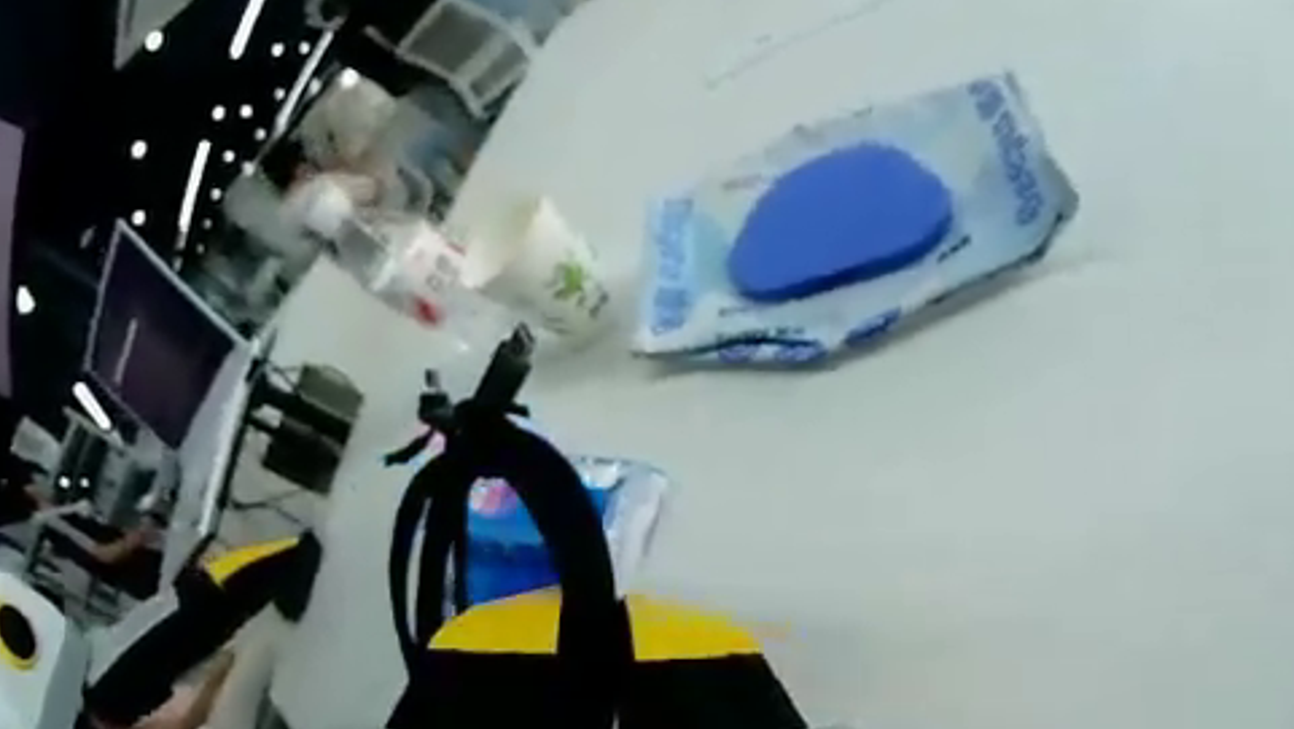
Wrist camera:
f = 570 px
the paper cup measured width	0.06m
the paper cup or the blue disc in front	the blue disc
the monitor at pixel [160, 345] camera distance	0.59m
